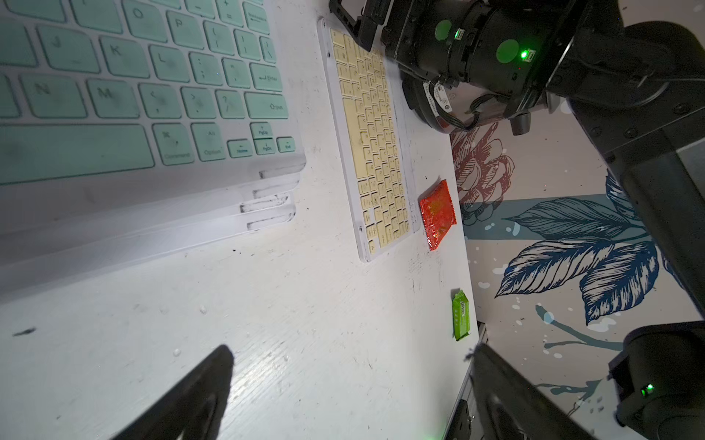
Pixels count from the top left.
**Question:** am i left of the red packet @ 436,213
**Answer:** yes

**Question:** What's the left-right and up-down distance between where the gripper is pointing and the yellow-keyed keypad @ 372,132? Reply in plain English.
**Answer:** The offset is 2.6 centimeters right and 3.5 centimeters up.

**Question:** How far off are the gripper fingertips from the green packet @ 461,315? Reply in plain English.
**Answer:** The fingertips are 44.4 centimeters from the green packet @ 461,315.

